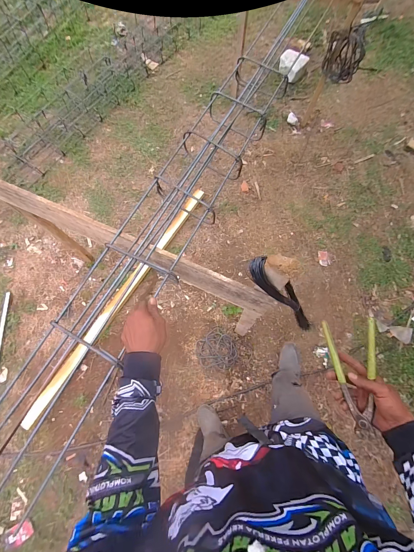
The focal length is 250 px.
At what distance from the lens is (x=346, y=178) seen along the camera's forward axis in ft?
5.609

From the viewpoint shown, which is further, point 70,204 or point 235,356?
point 70,204

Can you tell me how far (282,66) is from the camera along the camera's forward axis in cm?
183.8

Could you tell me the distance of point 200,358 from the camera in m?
1.319

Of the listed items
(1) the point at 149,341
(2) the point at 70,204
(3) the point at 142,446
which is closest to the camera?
(3) the point at 142,446

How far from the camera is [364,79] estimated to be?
6.320 feet

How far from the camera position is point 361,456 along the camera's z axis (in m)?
1.214

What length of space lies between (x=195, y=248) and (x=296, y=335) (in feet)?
2.488

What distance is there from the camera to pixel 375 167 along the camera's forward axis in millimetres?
1721

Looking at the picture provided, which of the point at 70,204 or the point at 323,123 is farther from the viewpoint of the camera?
the point at 323,123

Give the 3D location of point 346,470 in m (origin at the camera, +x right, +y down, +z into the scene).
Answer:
(0.239, 0.335, 0.429)

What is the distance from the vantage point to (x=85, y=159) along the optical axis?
1.687 meters

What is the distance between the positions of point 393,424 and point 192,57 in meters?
2.519

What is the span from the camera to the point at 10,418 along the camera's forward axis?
124.6cm

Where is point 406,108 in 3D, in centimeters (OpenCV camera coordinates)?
(145.7, -122.6, 183.9)

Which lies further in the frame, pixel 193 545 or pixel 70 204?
pixel 70 204

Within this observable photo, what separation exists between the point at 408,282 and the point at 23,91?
9.530ft

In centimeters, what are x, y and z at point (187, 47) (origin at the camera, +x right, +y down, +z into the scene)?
(-15.5, -178.8, 197.1)

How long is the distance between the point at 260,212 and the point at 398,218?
2.951ft

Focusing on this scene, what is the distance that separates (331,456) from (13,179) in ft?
6.910

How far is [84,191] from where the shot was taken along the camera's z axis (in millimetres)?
1625

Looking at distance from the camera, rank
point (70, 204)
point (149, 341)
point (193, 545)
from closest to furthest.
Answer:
point (193, 545) → point (149, 341) → point (70, 204)

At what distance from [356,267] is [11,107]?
8.369ft
